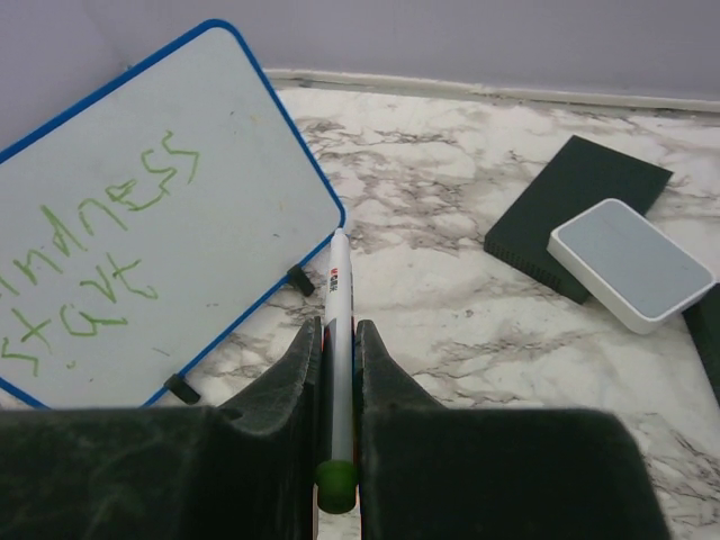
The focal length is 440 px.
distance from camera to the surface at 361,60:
60.3 centimeters
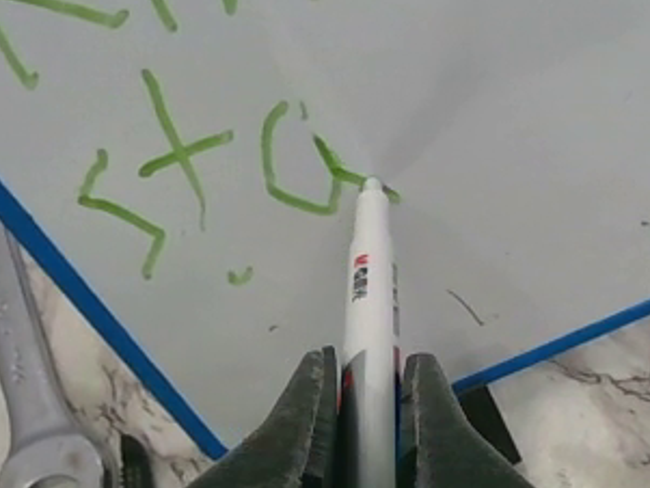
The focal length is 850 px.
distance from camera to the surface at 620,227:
21.8 centimeters
